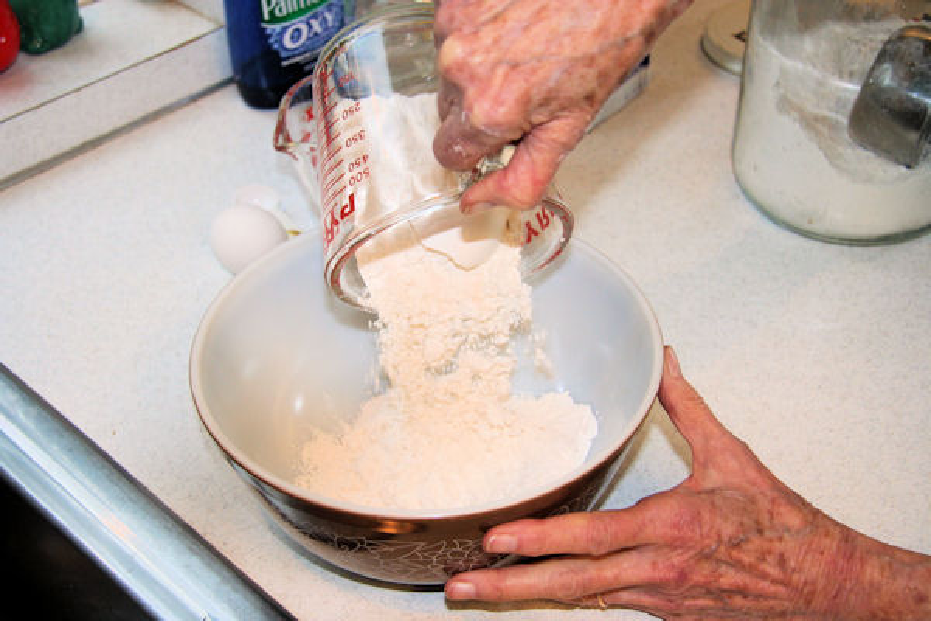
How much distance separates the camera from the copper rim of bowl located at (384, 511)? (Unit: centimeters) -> 57.0
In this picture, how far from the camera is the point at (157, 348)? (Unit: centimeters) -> 78.1
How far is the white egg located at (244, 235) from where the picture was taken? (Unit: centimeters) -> 79.5
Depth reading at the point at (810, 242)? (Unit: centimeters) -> 84.8
